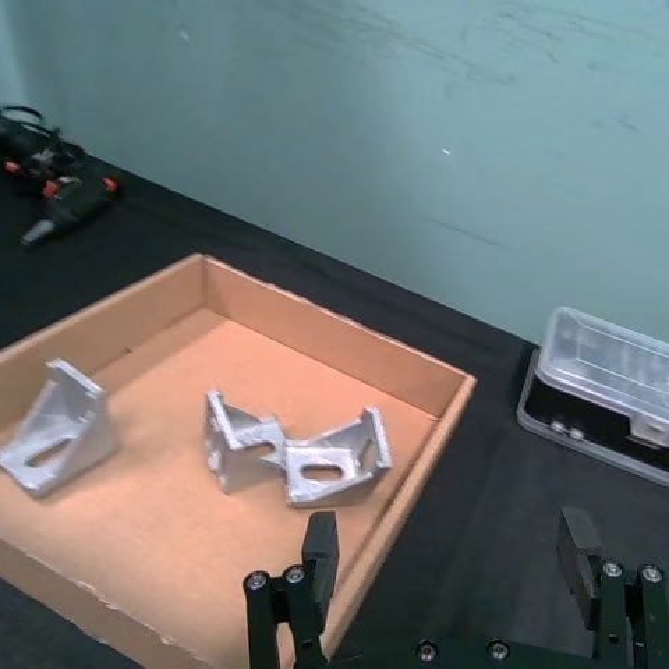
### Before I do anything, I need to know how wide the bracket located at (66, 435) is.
around 4.1 centimeters

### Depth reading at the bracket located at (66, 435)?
around 27.0 centimeters

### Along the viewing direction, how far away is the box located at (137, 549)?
around 23.5 centimeters

